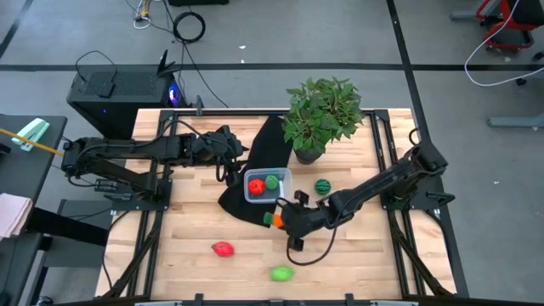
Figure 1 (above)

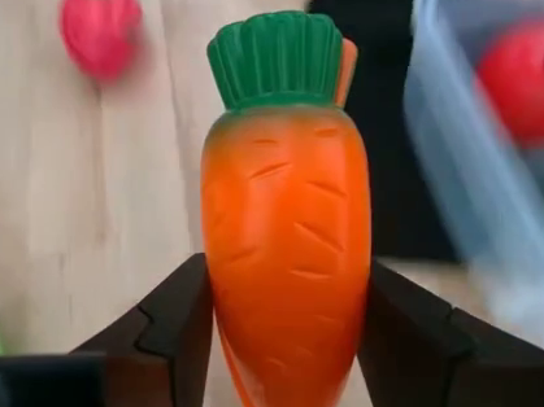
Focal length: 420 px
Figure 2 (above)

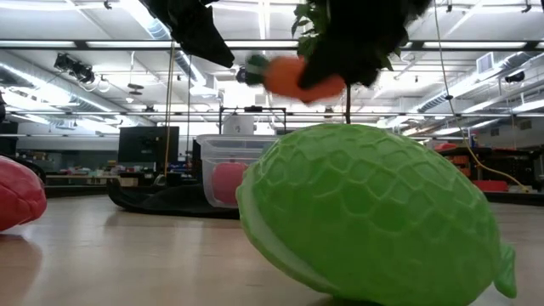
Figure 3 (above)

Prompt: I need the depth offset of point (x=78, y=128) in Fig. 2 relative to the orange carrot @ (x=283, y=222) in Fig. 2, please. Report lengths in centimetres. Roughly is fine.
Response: Depth difference is 18 cm.

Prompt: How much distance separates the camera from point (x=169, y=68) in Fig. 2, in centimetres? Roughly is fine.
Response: It's about 27 cm away.

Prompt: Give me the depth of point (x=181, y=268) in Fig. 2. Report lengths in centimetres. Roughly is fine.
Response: Depth: 9 cm.

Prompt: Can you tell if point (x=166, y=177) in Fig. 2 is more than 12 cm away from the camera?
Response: yep

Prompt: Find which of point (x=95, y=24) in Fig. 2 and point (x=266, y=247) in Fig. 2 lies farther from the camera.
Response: Point (x=95, y=24) in Fig. 2 is more distant.

